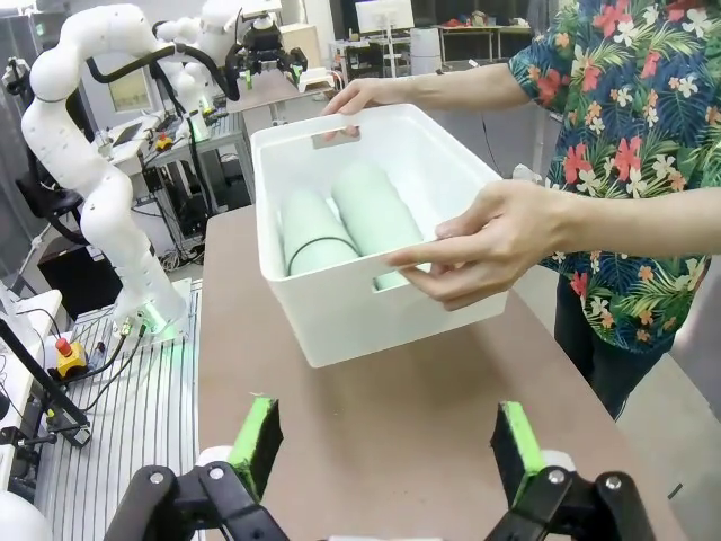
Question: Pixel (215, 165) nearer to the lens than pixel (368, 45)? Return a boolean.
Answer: True

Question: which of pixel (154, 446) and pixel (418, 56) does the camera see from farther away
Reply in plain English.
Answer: Out of pixel (154, 446) and pixel (418, 56), the one further from the camera is pixel (418, 56).

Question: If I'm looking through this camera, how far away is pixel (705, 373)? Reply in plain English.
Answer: From the lens, pixel (705, 373) is about 1.43 metres away.

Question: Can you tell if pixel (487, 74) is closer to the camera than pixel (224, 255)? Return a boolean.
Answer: True

